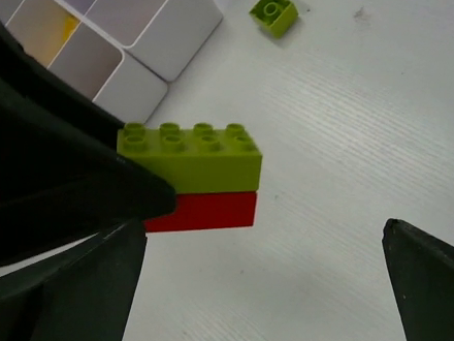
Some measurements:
Operator: Between the green brick seen at (197, 157) and the white tray seen at (177, 22), what's closest to the camera? Answer in JSON.
Robot: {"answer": "green brick"}
Operator: From the camera, how far is the small green lego seen at (274, 11)? Report lengths in inches. Answer in JSON.
Robot: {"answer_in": 14.5}
Operator: Find the depth of the red brick seen at (204, 211). Report lengths in inches. Answer in JSON.
Robot: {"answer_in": 7.4}
Operator: Need to know how long the green brick seen at (197, 157) is before moving on. Report lengths in inches. Answer in JSON.
Robot: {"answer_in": 2.2}
